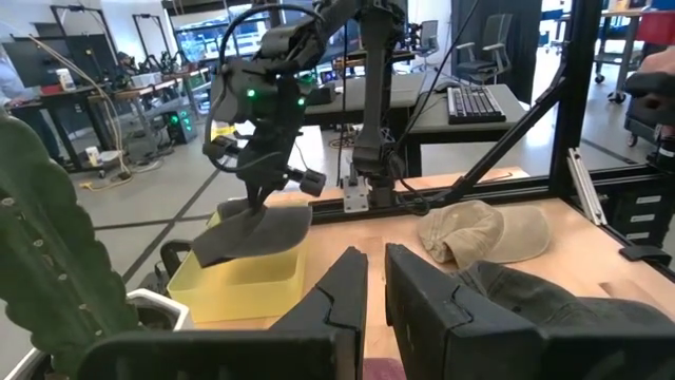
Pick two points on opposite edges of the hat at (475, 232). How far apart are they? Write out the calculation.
Real size ≈ 21.1 cm
Opposite edges: (421, 239), (547, 225)
Size in pixels = √((547 − 421)² + (239 − 225)²) = 127 px
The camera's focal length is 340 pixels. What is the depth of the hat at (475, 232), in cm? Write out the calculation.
Depth = focal length × real size / size in pixels = 340 × 21.1 / 127 = 56.5 cm
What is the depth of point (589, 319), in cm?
36.6
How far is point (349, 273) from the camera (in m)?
0.082
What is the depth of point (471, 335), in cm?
5.3
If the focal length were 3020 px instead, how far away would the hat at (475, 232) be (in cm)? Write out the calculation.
Depth = focal length × real size / size in pixels = 3020 × 21.1 / 127 = 501.7 cm
